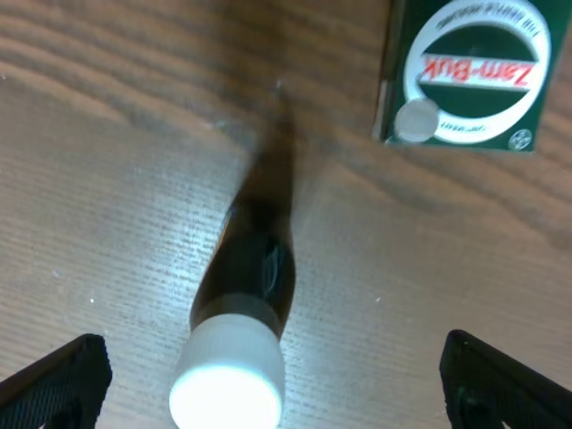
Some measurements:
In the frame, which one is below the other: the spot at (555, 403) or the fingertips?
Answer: the spot at (555, 403)
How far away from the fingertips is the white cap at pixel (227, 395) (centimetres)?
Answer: 1.4cm
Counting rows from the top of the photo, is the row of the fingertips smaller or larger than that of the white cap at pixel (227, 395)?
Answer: smaller
